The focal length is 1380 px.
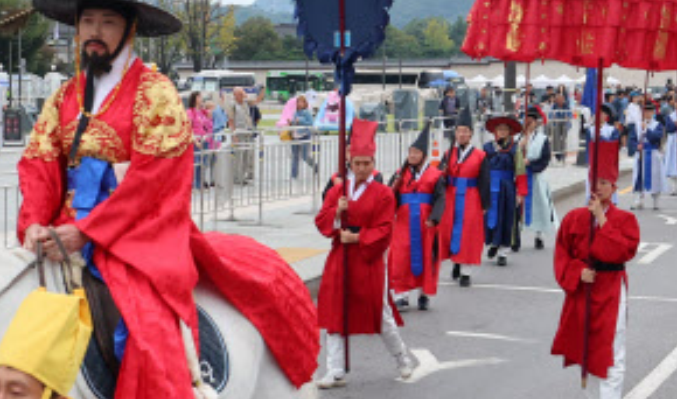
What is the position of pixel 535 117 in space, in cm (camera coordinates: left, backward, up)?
(-275, -1977, 114)

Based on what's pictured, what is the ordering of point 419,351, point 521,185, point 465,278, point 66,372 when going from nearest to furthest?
point 66,372
point 419,351
point 465,278
point 521,185

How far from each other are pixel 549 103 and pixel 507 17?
115ft

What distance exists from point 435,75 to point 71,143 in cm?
6470

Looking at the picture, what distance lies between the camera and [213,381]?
505 centimetres

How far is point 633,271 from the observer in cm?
1729

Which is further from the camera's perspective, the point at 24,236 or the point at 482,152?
the point at 482,152

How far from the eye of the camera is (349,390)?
10.7m

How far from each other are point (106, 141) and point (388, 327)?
21.4 feet

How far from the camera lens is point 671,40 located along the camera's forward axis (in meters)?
9.37

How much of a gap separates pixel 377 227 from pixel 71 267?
6.55 meters

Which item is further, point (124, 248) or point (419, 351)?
point (419, 351)

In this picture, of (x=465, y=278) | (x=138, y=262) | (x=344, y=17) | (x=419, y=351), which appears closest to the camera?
(x=138, y=262)

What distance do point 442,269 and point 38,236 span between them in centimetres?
1350

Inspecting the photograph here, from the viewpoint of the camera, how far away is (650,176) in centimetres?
2651

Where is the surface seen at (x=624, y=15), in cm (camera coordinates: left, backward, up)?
(-186, -928, 120)

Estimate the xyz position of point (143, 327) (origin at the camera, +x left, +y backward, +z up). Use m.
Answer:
(0.66, -4.61, -0.43)

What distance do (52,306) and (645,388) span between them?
837 cm

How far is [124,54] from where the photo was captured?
16.4 feet

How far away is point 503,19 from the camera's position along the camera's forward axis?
9.66m

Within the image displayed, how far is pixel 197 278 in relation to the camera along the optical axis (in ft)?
16.8

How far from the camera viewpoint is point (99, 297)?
464 cm

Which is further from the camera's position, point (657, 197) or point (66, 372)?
point (657, 197)
